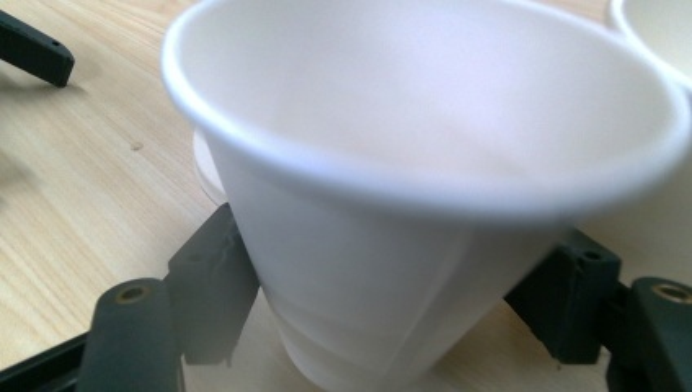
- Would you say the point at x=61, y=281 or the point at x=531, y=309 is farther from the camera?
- the point at x=61, y=281
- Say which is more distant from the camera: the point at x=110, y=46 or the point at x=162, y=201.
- the point at x=110, y=46
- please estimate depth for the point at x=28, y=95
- around 8 inches
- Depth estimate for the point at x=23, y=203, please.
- around 6 inches
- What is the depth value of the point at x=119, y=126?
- around 7 inches
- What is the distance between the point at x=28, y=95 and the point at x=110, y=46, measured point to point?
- around 2 inches
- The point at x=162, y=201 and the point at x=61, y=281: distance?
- around 2 inches
